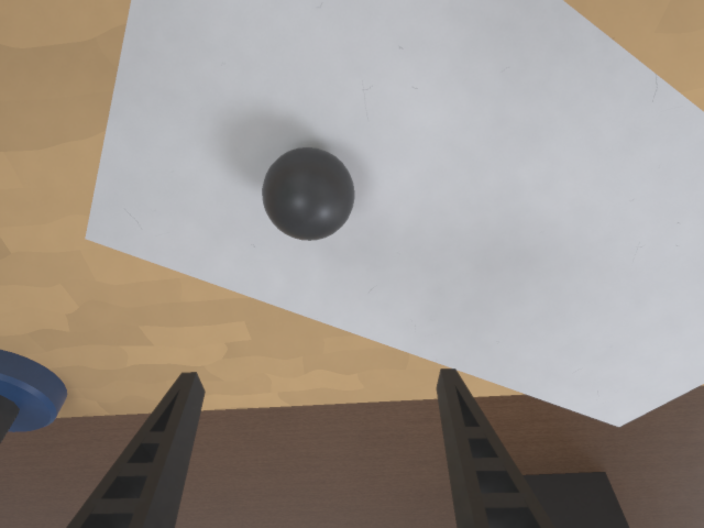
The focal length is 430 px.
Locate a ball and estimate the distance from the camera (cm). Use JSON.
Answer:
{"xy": [308, 194], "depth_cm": 18.0}

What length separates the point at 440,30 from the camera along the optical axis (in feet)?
0.574

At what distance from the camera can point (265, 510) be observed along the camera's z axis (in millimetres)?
2189

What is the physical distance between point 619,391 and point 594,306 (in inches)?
4.68

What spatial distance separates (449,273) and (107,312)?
22.5 cm

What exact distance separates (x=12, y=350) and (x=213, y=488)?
1988 millimetres

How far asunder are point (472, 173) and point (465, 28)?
6.8 cm

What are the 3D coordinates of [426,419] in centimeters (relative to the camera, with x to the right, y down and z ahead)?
(27.3, 57.3, 159.0)

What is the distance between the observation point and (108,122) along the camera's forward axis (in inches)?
7.86

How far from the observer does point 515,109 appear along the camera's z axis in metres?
0.197

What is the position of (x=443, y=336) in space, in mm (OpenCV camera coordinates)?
(65, 51, 306)

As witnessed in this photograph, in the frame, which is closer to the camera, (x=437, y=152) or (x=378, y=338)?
(x=437, y=152)

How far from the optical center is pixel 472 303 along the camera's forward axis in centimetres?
28.3

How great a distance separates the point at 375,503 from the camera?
6.995ft

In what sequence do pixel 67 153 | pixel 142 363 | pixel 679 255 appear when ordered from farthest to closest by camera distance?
1. pixel 142 363
2. pixel 679 255
3. pixel 67 153

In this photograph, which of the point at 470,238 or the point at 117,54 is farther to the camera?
the point at 470,238

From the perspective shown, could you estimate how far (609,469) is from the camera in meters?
1.890

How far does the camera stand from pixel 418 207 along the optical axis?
23.2 centimetres
